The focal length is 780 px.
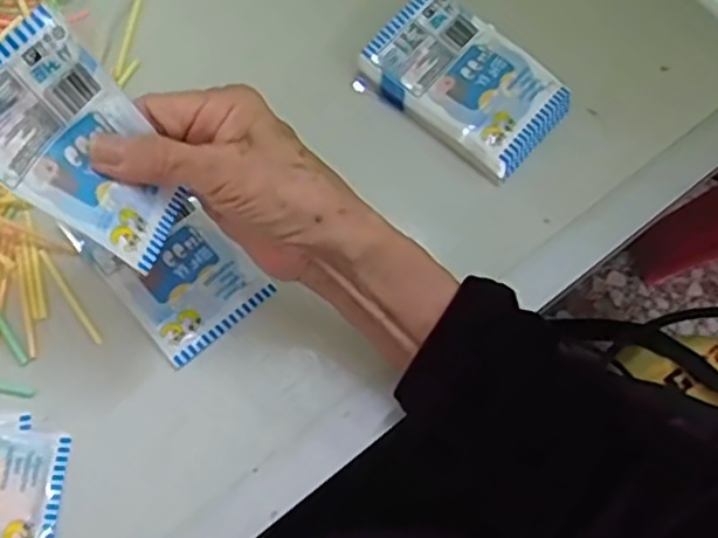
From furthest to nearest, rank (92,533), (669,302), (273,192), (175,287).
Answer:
(669,302), (175,287), (92,533), (273,192)

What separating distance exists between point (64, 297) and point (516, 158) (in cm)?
25.4

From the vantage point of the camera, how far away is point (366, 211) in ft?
1.12

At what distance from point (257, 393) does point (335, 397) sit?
1.50 inches

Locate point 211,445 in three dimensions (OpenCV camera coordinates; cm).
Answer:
(-7.2, 8.5, 38.0)

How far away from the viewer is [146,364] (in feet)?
1.27

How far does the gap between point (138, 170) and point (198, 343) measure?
4.11 inches

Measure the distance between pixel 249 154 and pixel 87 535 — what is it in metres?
0.19

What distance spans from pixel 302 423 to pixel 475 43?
0.772ft

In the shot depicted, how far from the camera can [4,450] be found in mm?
358

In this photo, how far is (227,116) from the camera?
1.097 ft

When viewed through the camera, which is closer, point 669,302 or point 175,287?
point 175,287

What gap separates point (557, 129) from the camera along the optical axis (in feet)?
1.49

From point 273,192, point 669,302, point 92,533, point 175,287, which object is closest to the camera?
point 273,192

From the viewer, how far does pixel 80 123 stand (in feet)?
1.04

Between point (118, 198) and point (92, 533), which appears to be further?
point (92, 533)

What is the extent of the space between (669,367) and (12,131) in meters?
0.65

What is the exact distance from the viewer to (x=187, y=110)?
33.4cm

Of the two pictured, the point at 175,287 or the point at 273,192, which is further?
the point at 175,287

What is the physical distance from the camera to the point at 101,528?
1.189ft

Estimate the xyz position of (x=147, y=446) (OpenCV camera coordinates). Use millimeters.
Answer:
(-101, 85, 375)

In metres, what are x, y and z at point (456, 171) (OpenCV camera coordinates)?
(0.055, -0.055, 0.447)

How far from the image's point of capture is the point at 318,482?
14.86 inches
